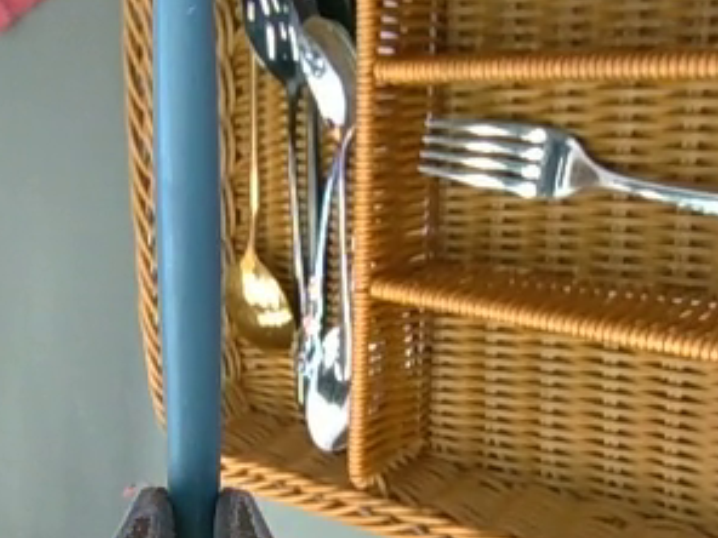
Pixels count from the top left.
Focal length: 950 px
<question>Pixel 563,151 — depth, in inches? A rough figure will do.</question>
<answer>15</answer>
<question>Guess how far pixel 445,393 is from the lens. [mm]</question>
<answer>437</answer>
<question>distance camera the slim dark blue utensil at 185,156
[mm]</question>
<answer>122</answer>
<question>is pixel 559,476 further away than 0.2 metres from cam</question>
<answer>yes</answer>
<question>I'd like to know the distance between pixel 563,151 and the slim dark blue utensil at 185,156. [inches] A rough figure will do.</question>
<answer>11</answer>
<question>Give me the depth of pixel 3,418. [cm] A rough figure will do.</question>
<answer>66</answer>
